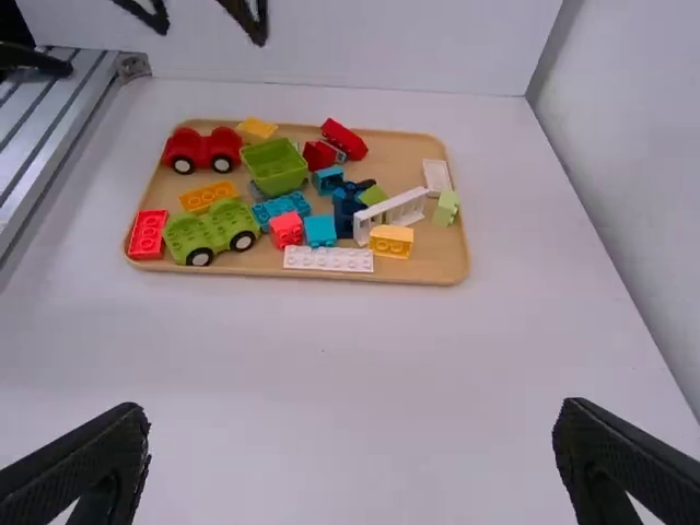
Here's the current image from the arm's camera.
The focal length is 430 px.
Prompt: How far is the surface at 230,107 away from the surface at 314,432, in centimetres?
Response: 50.2

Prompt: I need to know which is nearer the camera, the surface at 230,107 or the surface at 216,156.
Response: surface at 216,156

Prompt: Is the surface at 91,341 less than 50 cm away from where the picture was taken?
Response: Yes

